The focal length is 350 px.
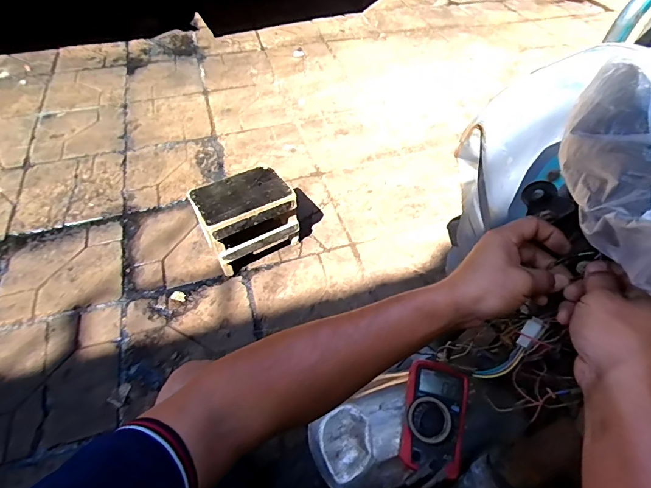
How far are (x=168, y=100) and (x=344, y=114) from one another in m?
0.94

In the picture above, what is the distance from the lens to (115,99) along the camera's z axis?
1851 millimetres

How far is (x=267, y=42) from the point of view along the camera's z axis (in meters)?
2.33

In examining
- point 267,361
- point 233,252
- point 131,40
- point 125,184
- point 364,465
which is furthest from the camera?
point 131,40

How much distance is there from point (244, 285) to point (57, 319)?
0.59m

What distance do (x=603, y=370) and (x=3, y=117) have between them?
2.72m

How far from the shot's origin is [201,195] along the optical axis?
1.14 m

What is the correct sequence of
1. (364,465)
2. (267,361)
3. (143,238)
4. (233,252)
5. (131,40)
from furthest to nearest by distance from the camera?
(131,40) > (143,238) > (233,252) > (364,465) > (267,361)

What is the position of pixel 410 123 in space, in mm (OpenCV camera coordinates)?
(433, -608, 1780)

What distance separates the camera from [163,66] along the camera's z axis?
6.820ft

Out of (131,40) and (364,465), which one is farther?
(131,40)

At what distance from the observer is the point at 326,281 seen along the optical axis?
49.93 inches

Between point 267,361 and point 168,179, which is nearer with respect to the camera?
point 267,361

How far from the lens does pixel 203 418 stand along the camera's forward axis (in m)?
0.28

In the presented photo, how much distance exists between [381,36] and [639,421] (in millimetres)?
2629

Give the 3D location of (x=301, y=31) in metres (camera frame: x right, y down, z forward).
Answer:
(-0.161, -1.423, 2.354)

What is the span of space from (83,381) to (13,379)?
217 millimetres

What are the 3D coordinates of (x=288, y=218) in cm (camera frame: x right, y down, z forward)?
(-12.8, -8.8, 122.0)

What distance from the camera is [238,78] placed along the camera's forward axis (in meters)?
2.04

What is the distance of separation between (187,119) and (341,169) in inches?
33.01

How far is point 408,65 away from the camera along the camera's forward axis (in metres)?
2.15

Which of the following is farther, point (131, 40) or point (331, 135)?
point (131, 40)

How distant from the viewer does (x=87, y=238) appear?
4.291ft
